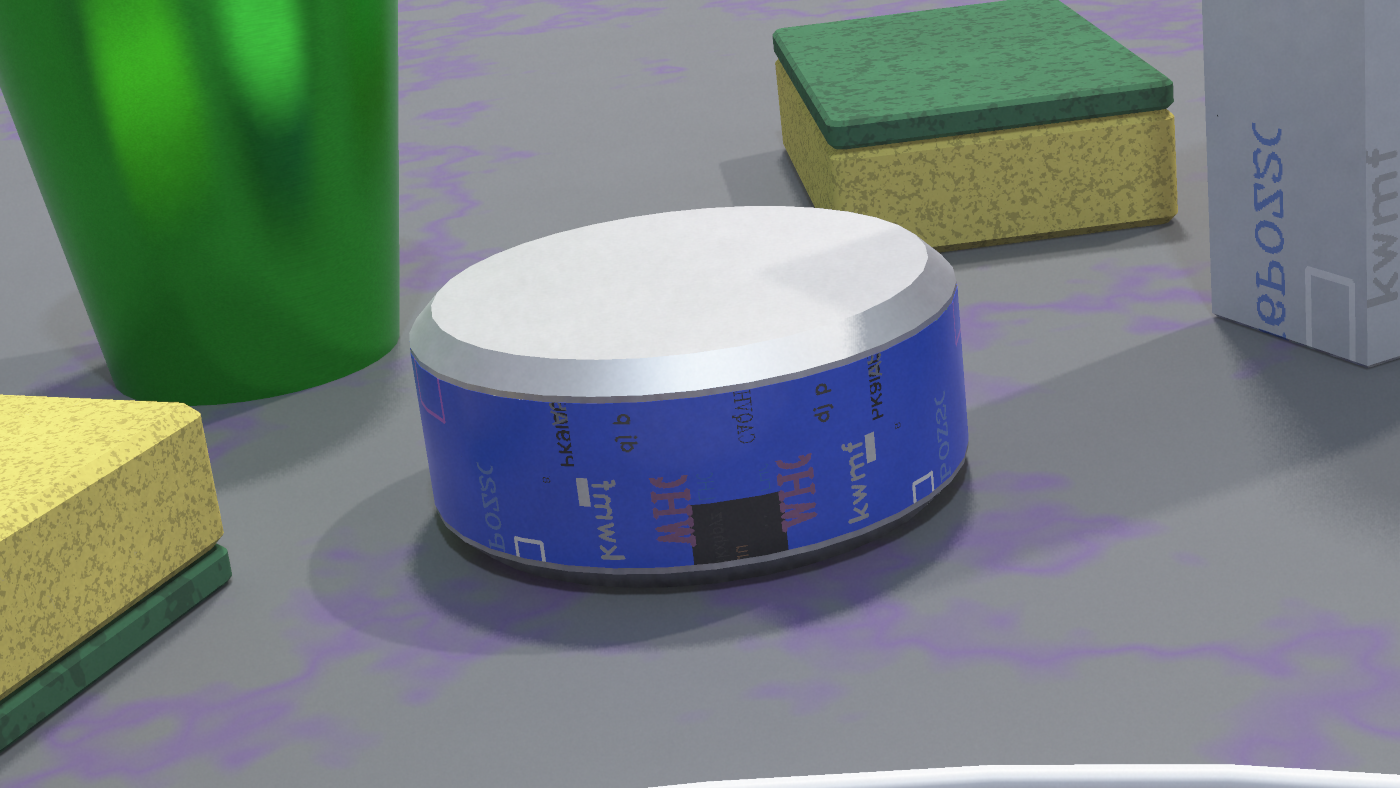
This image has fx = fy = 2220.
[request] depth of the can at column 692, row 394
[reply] The range from the camera to the can at column 692, row 394 is 30.4cm.
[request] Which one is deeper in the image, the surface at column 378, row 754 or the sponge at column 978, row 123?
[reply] Comparing the sponge at column 978, row 123 with the surface at column 378, row 754, the object at greater depth is the sponge at column 978, row 123.
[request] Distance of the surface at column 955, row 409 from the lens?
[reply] The depth of the surface at column 955, row 409 is 33.4cm.
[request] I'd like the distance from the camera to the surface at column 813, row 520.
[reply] In camera coordinates, the surface at column 813, row 520 has a depth of 31.4cm.
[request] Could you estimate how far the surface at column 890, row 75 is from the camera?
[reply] In this image, the depth of the surface at column 890, row 75 is roughly 48.4cm.
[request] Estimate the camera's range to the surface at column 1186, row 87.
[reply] The z-distance from the camera to the surface at column 1186, row 87 is 57.6cm.
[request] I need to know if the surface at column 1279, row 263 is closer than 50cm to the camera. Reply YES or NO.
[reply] YES
